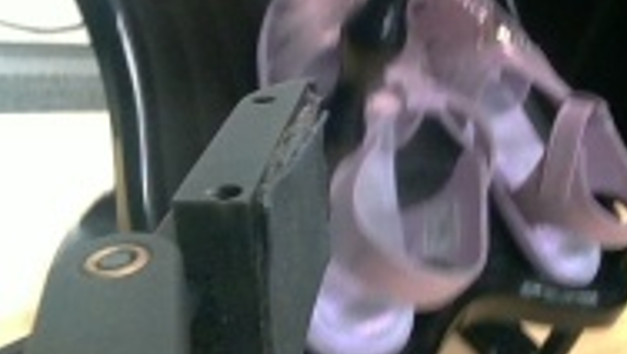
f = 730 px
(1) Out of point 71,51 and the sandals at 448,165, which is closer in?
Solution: the sandals at 448,165
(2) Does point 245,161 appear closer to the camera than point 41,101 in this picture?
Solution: yes
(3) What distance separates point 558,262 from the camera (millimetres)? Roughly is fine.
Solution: approx. 342 mm
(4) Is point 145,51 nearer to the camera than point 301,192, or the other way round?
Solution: point 301,192
